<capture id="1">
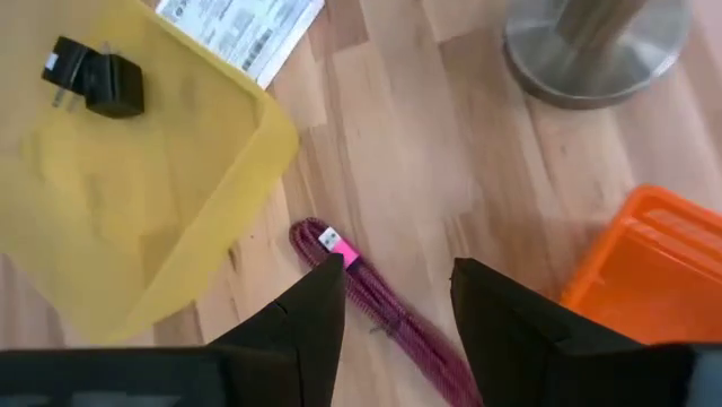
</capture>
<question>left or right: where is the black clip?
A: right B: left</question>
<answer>B: left</answer>
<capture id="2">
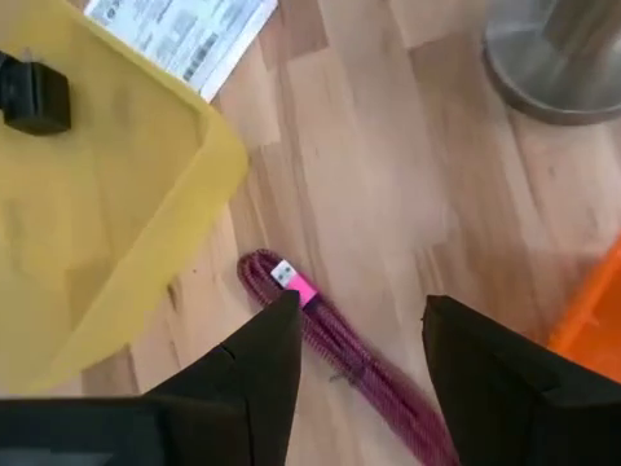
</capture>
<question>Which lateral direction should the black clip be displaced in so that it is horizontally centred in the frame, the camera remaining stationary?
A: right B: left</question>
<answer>A: right</answer>
